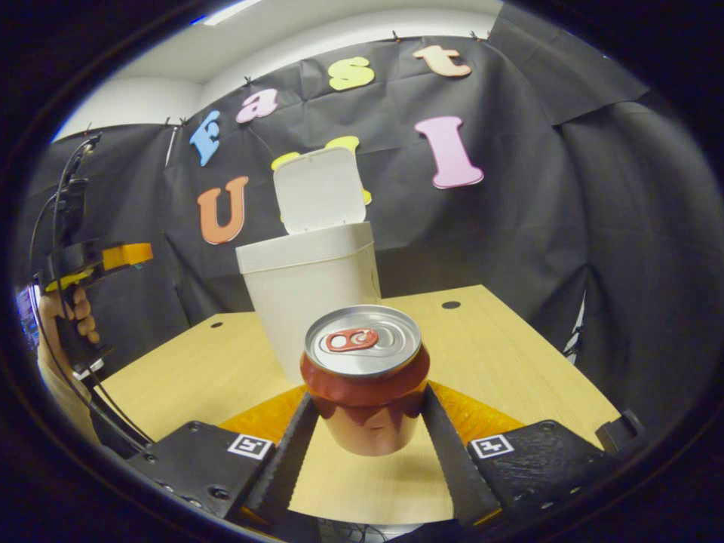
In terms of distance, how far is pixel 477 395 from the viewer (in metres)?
0.275

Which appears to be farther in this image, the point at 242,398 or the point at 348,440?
the point at 242,398

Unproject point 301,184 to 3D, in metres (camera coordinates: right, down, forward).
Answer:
(-0.131, -0.212, 0.476)

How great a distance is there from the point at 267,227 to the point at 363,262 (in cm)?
65.1

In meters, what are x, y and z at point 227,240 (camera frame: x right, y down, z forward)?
(-0.575, -0.155, 0.909)

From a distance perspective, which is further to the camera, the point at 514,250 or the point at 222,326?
the point at 222,326

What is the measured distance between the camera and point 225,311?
0.993 meters

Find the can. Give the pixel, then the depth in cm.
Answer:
(366, 377), 8.6 cm

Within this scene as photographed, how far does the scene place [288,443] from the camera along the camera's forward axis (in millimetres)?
68

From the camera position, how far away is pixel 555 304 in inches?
24.58

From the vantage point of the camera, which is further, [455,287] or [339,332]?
[455,287]

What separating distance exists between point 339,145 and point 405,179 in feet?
0.933

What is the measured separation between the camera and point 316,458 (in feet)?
0.704

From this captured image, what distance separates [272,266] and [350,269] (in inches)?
4.41

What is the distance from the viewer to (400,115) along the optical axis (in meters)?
0.671

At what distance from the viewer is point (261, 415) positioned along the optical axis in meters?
0.087

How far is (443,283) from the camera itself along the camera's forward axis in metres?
0.762

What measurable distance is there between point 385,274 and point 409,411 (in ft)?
2.282
